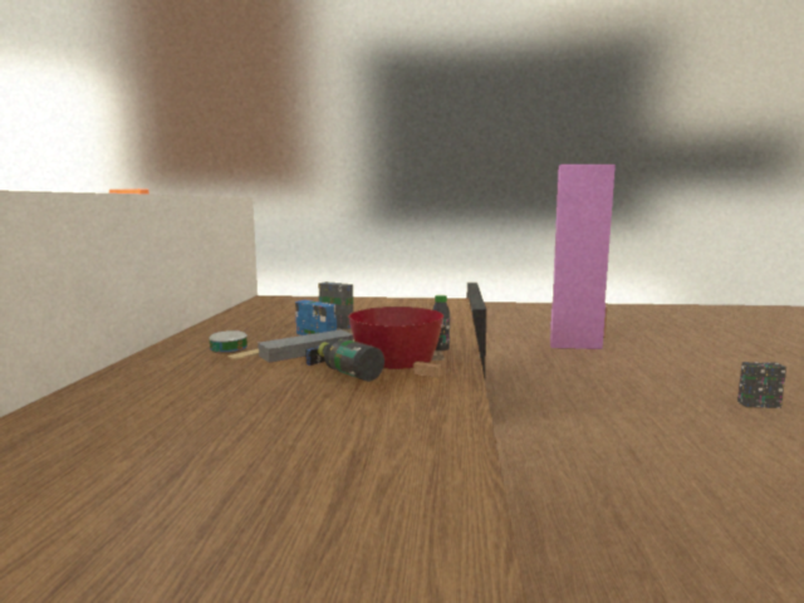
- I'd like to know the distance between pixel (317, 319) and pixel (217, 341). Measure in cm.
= 24.6
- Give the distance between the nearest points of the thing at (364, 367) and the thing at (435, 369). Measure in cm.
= 6.2
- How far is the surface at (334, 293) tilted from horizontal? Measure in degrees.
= 90
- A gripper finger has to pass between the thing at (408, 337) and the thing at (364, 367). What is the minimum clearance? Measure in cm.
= 1.6
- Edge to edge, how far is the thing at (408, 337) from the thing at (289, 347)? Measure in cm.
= 4.5
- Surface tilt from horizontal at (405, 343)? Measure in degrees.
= 77
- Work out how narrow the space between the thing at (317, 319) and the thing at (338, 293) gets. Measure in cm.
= 7.6
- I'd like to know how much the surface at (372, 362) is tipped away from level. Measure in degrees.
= 90
